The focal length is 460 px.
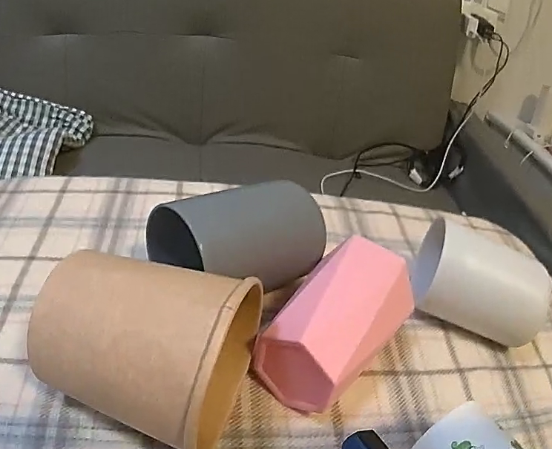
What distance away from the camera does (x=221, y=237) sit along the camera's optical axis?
0.246 m

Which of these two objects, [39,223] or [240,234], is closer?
[240,234]

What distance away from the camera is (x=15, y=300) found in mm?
251

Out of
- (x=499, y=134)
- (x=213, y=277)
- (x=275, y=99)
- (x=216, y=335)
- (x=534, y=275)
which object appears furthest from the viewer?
(x=499, y=134)

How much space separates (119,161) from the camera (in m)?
0.823

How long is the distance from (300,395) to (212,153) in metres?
0.739

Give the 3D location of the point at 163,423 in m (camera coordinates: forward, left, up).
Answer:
(0.160, 0.041, -0.077)

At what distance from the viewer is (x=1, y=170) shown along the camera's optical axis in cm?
64.3

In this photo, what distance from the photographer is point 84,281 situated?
18.0 cm

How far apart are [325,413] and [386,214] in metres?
0.247

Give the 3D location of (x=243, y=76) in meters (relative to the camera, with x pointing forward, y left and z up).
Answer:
(0.922, 0.053, 0.310)

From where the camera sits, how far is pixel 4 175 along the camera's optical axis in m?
0.644

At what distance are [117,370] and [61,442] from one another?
0.067 metres

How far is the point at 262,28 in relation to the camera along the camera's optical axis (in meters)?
0.888

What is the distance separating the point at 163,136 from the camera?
943 millimetres

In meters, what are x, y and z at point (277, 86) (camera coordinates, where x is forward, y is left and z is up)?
(0.941, -0.014, 0.291)

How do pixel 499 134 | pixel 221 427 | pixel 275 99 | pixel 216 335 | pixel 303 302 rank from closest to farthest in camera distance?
pixel 216 335 → pixel 221 427 → pixel 303 302 → pixel 275 99 → pixel 499 134

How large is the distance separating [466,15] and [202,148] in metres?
0.734

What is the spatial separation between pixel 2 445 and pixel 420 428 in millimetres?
233

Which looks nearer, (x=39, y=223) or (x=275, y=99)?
(x=39, y=223)

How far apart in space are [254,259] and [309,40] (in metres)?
0.776

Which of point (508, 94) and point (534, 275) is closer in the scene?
point (534, 275)

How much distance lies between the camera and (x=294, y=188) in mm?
303
